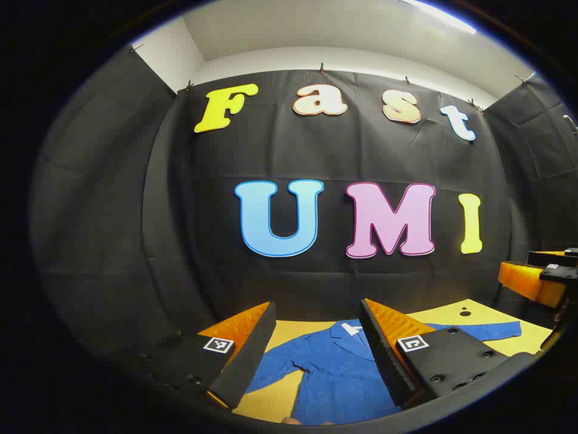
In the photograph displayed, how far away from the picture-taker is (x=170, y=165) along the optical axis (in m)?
0.826

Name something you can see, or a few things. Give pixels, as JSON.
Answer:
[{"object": "yellow bench", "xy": [471, 314]}, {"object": "blue button-front garment", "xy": [327, 367]}]

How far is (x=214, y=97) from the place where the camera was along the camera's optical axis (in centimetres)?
84.9

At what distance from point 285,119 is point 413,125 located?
0.600 metres

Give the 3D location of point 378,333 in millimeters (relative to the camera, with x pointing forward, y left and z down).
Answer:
(80, -47, 73)

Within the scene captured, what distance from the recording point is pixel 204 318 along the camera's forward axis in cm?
76.3

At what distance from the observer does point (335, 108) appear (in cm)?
74.6

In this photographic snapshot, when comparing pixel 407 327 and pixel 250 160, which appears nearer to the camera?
pixel 407 327

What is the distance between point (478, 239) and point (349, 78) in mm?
1155

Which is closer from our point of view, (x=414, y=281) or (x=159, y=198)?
(x=414, y=281)

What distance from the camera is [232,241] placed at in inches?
29.37

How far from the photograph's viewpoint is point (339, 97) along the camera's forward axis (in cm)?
75.1

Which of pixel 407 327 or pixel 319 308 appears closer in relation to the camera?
pixel 407 327

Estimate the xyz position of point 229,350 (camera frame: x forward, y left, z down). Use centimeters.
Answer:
(6.5, 3.0, 6.8)

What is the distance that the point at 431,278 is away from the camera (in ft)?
1.929

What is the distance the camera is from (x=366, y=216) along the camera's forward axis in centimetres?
66.7

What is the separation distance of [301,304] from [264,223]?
1.270 feet

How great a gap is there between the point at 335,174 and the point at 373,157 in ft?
0.596
